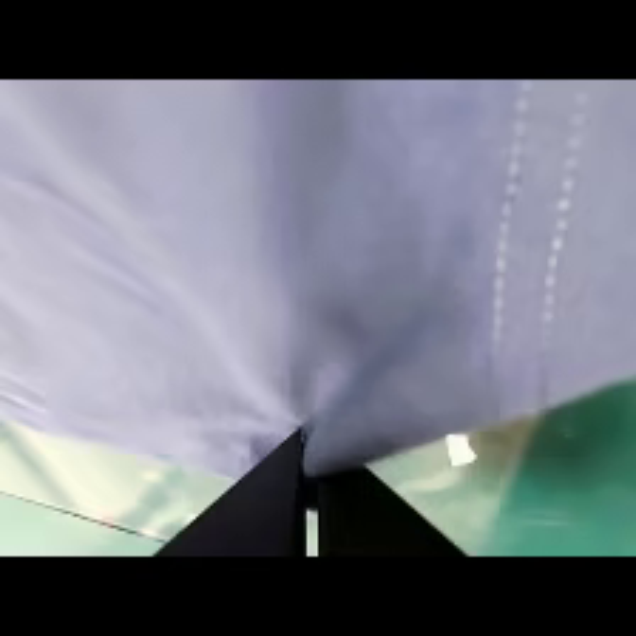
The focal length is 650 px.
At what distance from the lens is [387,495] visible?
0.125 metres

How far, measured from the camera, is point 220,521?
0.380 feet

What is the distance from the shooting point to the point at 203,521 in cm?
11.6

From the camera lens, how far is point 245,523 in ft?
0.376

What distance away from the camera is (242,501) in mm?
123

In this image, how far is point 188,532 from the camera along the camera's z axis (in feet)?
0.367
